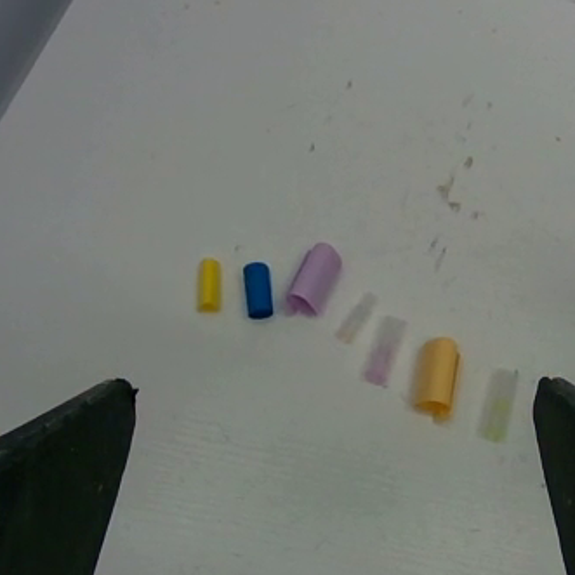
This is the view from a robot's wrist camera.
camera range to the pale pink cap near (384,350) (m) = 0.39
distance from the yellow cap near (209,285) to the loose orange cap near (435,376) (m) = 0.14
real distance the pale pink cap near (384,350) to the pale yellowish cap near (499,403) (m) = 0.07
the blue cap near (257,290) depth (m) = 0.39
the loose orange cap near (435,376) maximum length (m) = 0.04
